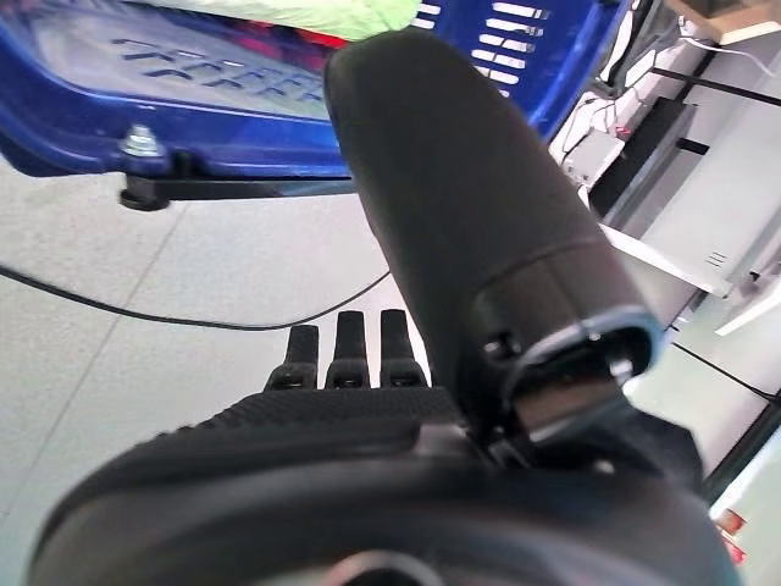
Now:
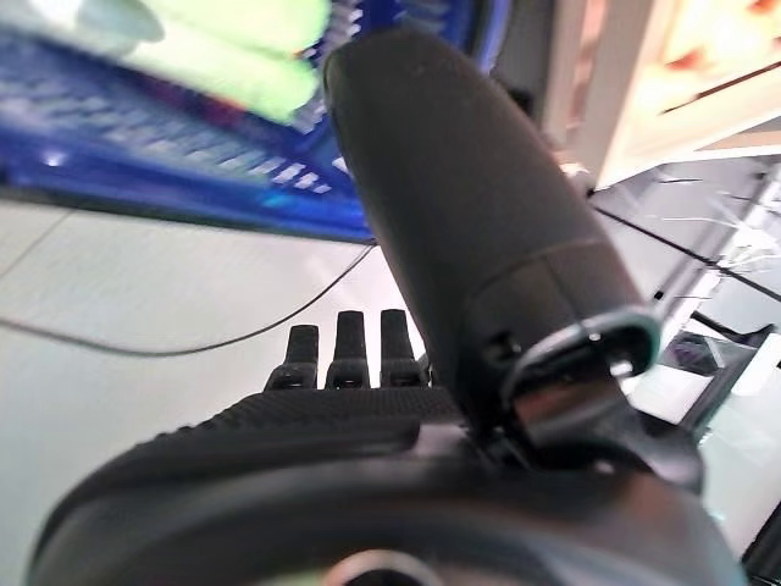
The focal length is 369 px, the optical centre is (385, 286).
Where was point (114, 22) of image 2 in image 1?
out of view
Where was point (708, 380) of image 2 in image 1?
out of view
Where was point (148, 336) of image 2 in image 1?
[273, 310]
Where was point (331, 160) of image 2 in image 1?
hidden
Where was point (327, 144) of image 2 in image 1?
hidden
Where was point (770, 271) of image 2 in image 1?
out of view
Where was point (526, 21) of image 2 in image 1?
out of view
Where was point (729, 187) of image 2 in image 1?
out of view
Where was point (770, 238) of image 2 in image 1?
out of view
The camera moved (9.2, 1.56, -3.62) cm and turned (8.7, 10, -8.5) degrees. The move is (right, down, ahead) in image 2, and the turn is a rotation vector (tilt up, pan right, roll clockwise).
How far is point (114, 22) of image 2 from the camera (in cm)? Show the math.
Same point in image 1: out of view, so can't triangulate
Depth by eye ≈ 29.6 cm
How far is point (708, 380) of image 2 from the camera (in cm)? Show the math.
Same point in image 1: out of view, so can't triangulate
Depth by eye ≈ 156.4 cm
